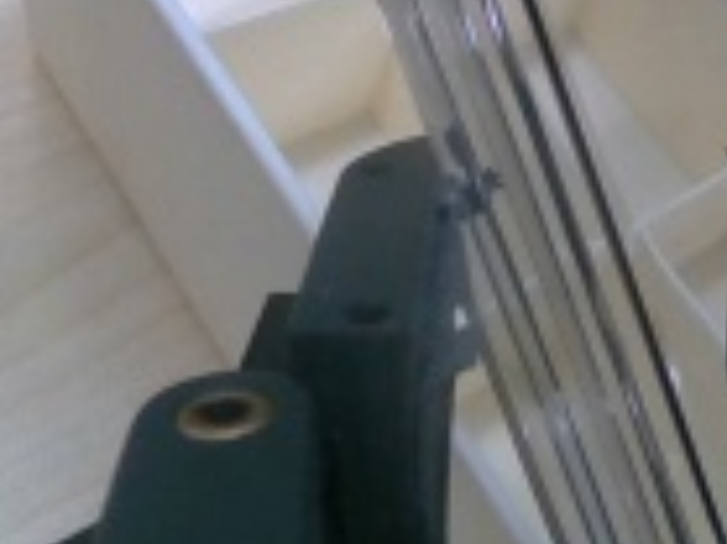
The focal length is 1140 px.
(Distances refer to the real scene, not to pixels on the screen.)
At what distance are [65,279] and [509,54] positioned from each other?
14.7 cm

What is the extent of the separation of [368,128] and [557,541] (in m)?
0.151

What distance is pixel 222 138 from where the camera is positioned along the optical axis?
0.507 feet

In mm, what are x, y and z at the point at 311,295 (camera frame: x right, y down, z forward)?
(-3, 1, 79)

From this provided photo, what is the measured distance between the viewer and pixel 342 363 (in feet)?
0.245

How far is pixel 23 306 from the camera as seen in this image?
210mm

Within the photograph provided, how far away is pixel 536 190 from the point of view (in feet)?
0.283

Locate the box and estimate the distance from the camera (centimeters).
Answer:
(86,28), 19.1 centimeters

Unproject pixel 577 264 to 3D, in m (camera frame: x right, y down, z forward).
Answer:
(0.017, -0.001, 0.088)

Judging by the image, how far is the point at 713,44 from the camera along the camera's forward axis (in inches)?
8.92

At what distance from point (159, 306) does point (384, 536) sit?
0.143 metres

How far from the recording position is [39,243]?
0.217m

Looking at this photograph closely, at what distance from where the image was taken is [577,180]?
0.283 ft

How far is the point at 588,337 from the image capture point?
0.089m

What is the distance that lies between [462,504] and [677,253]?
0.084m
